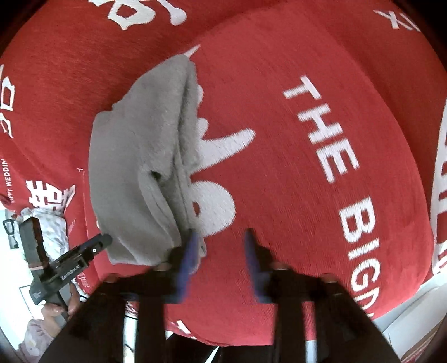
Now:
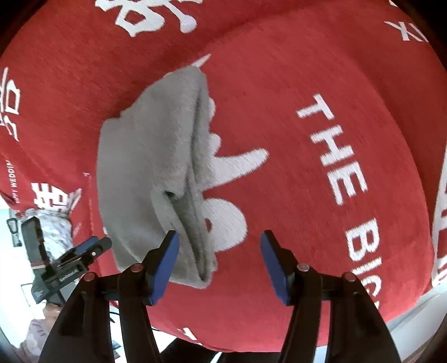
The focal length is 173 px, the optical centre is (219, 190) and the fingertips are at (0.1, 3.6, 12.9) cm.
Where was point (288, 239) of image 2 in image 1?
[279, 219]
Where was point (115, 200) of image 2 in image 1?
[105, 190]
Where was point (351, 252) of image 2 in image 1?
[346, 232]
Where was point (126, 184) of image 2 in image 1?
[116, 172]
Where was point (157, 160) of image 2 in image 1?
[144, 143]
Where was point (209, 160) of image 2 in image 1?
[197, 143]
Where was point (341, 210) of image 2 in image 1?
[333, 188]
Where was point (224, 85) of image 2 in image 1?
[212, 72]
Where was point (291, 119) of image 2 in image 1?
[278, 100]
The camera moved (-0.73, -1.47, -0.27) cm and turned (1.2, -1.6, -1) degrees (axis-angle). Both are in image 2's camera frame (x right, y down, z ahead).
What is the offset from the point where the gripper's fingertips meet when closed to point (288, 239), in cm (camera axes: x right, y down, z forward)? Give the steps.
In image 1: (279, 219)
Lens distortion: too large to triangulate
Estimated depth ≈ 14.0 cm
Right of the camera ≈ 6.2 cm
Down from the camera ≈ 4.3 cm
Offset = (right, down, depth) − fingertips = (6.2, 4.3, 14.0) − (0.1, 3.6, 12.9) = (6.1, 0.7, 1.1) cm
Would the fingertips close on that exact spot? no
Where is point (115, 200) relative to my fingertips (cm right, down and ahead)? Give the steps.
In image 1: (105, 190)
Lens distortion: too large to triangulate
Estimated depth ≈ 22.9 cm
Right of the camera ≈ -15.9 cm
Down from the camera ≈ 1.6 cm
Offset = (right, down, depth) − fingertips = (-15.9, 1.6, 22.9) − (0.1, 3.6, 12.9) = (-16.0, -2.0, 10.0) cm
Would the fingertips close on that exact spot? no
